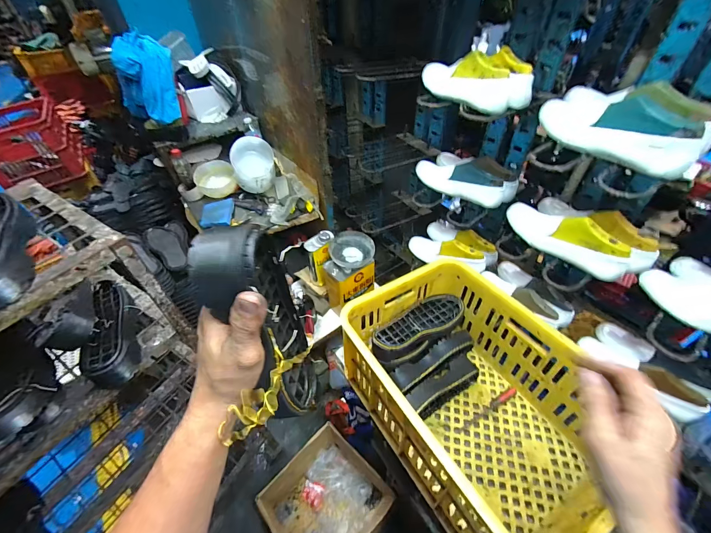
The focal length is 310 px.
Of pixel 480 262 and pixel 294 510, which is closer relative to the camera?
pixel 480 262

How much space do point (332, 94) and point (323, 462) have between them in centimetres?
156.6

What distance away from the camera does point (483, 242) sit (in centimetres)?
102.5

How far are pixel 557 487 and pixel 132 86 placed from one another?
1.65 m

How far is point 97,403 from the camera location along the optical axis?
1.749 feet

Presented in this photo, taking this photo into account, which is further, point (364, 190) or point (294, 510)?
point (364, 190)

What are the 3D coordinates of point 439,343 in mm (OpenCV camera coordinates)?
(207, 189, 759)

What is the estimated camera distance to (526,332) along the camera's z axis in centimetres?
67.7

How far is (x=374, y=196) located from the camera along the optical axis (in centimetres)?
156.4

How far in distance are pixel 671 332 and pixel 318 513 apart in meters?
1.18

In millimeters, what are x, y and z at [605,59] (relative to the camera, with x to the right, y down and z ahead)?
(927, -768, 1149)

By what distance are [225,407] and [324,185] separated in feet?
3.13

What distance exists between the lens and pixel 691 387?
64.1cm

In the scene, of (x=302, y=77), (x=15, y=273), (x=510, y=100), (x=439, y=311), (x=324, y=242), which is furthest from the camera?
(x=324, y=242)

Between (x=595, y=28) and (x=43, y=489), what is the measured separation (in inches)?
81.29

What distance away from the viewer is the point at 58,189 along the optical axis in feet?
5.30

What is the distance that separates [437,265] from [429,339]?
0.19 meters

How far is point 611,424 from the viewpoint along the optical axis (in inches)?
11.98

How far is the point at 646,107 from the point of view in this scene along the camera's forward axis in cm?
49.3

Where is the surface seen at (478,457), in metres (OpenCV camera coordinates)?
(0.261, 0.403, 0.656)

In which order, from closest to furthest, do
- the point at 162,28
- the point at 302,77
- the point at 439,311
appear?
the point at 439,311 < the point at 302,77 < the point at 162,28

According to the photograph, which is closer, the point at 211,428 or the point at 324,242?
the point at 211,428

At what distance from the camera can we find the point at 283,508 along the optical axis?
1.15 meters
